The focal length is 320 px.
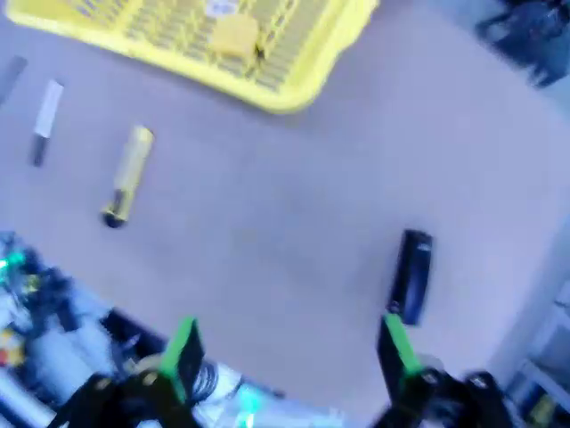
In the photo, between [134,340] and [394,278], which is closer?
[394,278]

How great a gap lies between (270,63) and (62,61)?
0.34 m

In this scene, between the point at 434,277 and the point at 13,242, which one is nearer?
the point at 434,277

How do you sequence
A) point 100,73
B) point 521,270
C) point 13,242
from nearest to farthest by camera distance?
point 100,73 → point 521,270 → point 13,242

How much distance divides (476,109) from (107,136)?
0.52 meters

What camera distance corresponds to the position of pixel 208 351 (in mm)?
432

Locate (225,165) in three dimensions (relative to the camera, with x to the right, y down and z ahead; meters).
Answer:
(-0.074, -0.070, 0.395)

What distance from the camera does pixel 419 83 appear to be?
0.37 meters

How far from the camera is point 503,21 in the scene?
1044 millimetres

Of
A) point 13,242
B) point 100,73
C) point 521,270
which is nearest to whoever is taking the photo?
point 100,73

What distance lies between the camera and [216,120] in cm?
38.7

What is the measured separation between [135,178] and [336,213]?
265mm

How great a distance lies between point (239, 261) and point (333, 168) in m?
0.17

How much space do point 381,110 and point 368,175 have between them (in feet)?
0.28

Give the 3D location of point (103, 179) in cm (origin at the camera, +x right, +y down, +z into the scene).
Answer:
(-25.4, -5.9, 40.1)

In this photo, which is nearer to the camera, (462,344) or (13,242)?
(462,344)

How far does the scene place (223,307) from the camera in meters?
0.42

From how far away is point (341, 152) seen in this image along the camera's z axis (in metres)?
0.39

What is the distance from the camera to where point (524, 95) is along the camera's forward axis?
0.37m

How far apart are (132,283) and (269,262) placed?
202 millimetres

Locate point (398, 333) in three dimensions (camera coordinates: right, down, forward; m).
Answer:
(0.043, 0.042, 0.112)

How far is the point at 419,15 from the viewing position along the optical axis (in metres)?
0.36

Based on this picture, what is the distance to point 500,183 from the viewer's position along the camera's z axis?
15.29 inches
